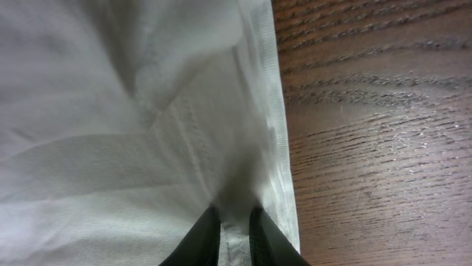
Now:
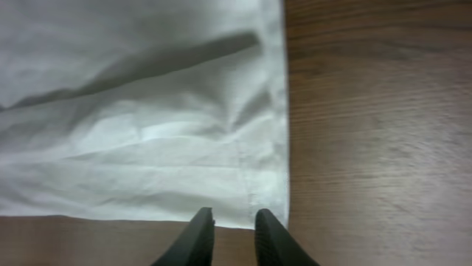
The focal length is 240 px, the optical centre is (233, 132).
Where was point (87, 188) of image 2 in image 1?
out of view
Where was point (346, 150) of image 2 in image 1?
[333, 237]
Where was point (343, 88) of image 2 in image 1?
[310, 156]
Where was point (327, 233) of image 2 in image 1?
out of view
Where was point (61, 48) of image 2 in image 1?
out of view
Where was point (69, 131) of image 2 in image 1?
out of view
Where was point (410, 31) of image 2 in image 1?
[406, 58]
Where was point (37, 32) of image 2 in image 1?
out of view
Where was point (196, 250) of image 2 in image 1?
on the gripper
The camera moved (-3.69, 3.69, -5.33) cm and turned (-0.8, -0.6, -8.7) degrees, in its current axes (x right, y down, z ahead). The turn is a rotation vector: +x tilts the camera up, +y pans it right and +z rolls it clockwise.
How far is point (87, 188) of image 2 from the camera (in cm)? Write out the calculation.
Same point in image 1: out of view, so can't triangulate
Estimated depth: about 22.0 cm
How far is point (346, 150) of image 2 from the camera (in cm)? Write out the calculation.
Same point in image 1: (333, 237)
Lens distortion: small
Corrected for the turn = (333, 237) rotated by (0.8, 0.6, 8.7) degrees = (319, 247)
Shift in y = 247 - 150 = 97 px
Pixels from centre = 247 - 132 = 115 px
Depth = (focal length * move down - pixels from centre * move ahead) / shift = (240 * 3.69 - 115 * (-5.33)) / 97 = (885.6 - (-612.95)) / 97 = 1498.55 / 97 = 15.4 cm
